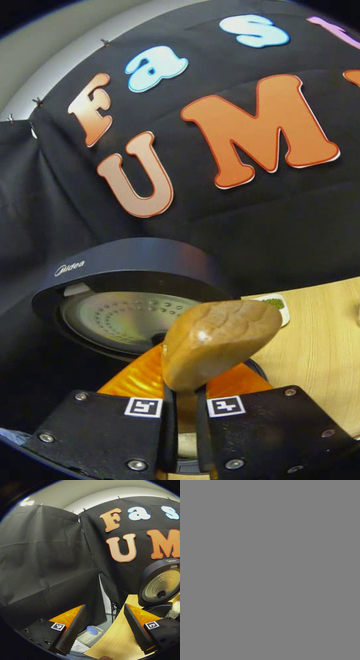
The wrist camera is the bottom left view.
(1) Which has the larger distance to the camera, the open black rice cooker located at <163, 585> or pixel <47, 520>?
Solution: pixel <47, 520>
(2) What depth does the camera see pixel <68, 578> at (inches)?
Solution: 26.8
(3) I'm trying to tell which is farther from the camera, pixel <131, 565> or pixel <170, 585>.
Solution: pixel <131, 565>
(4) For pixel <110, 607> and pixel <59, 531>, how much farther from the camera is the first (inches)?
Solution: 18.3
